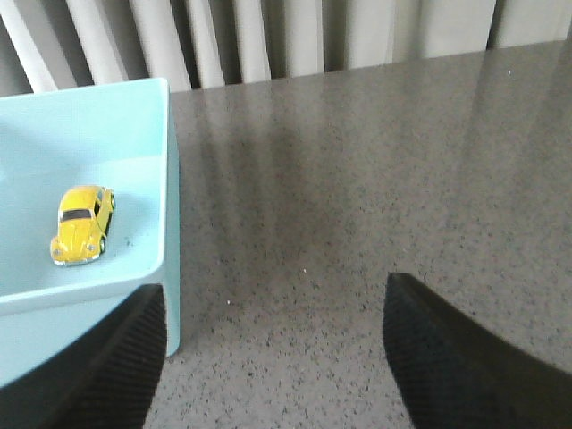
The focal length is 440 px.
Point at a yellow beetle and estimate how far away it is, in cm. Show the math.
Pixel: (86, 206)
Edge pixels: (74, 264), (91, 185)
Size in the image = sqrt((91 - 74)^2 + (264 - 185)^2) = 81 px
True size ≈ 8.7 cm
Distance from the camera = focal length * true size / size in the image = 440 * 8.7 / 81 = 47.3 cm
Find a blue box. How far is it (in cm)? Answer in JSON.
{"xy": [108, 136], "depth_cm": 55.8}
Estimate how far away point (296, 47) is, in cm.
72.1
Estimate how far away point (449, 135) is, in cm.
57.7
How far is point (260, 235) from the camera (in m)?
0.448
